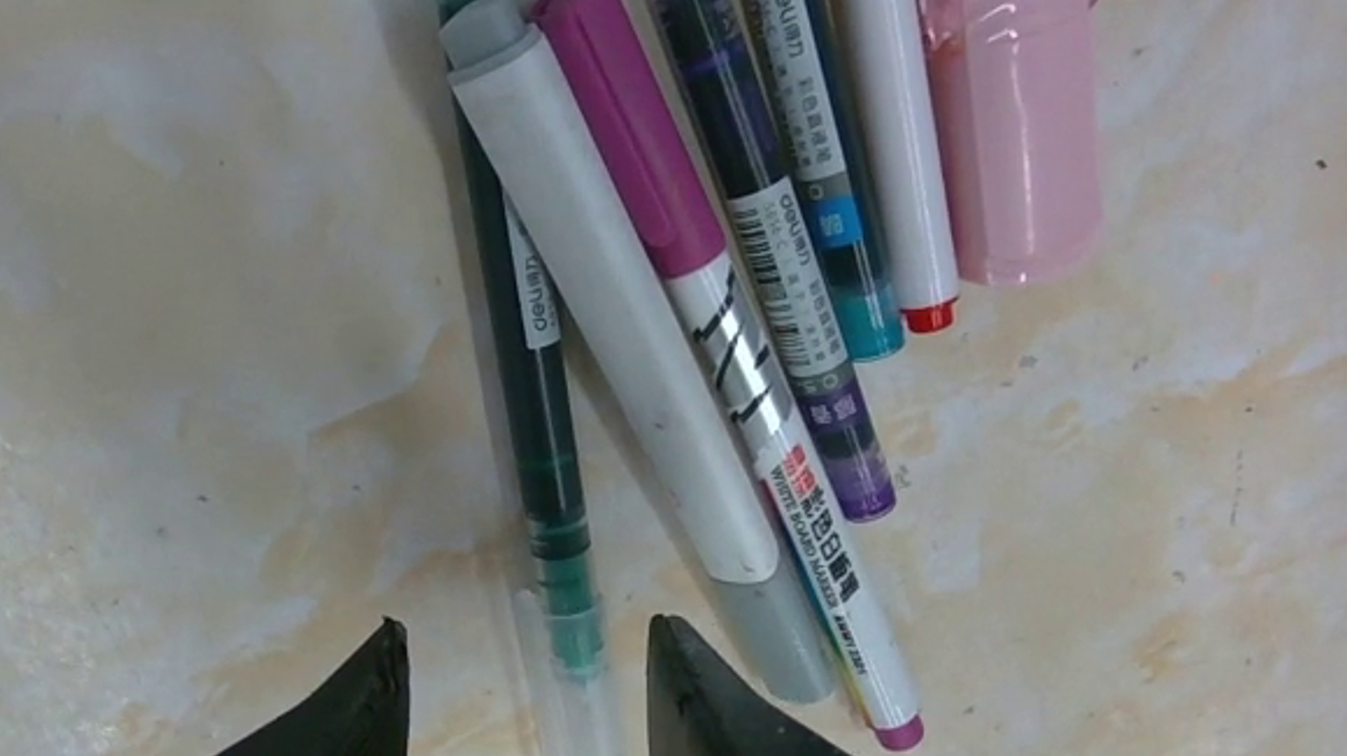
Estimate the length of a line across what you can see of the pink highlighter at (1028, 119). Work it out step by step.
True size ~ 2.3 cm
Opposite edges: (938, 119), (1094, 119)
Size in pixels = 1094 - 938 = 156 px
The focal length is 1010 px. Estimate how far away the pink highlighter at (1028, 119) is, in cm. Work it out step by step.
Distance from the camera = focal length * true size / size in pixels = 1010 * 2.3 / 156 = 14.9 cm
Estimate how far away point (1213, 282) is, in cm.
17.1
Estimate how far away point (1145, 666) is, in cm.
20.0
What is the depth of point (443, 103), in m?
0.139
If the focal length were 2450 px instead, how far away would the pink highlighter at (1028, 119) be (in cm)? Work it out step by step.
Distance from the camera = focal length * true size / size in pixels = 2450 * 2.3 / 156 = 36.1 cm
